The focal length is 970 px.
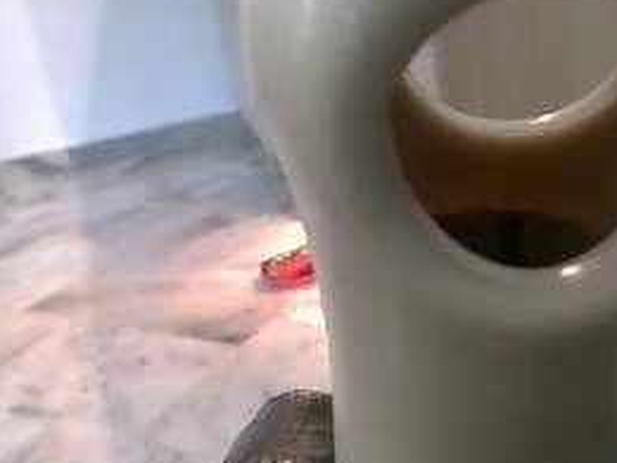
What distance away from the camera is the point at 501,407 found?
55mm

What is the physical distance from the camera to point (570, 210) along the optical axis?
6.6cm

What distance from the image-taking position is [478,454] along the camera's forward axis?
0.056 meters

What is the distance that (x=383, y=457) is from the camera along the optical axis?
59mm

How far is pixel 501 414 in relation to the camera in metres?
0.055
